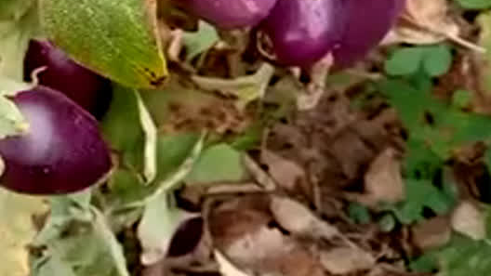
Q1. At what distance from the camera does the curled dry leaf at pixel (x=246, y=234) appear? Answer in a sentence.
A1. The range from the camera to the curled dry leaf at pixel (x=246, y=234) is 198cm.

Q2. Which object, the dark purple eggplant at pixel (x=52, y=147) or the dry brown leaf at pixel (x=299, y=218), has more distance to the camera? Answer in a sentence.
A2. Between the dark purple eggplant at pixel (x=52, y=147) and the dry brown leaf at pixel (x=299, y=218), the greater distance from the camera belongs to the dry brown leaf.

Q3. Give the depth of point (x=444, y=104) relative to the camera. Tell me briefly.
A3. Point (x=444, y=104) lies at roughly 189cm from the camera.

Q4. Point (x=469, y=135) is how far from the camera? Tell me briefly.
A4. The image puts point (x=469, y=135) at a depth of 186cm.

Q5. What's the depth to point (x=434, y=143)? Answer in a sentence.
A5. By my estimate, point (x=434, y=143) is 190cm from the camera.

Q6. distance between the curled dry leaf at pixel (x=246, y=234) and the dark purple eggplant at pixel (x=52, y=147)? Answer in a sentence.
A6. Going straight from the curled dry leaf at pixel (x=246, y=234) to the dark purple eggplant at pixel (x=52, y=147) covers 65cm.

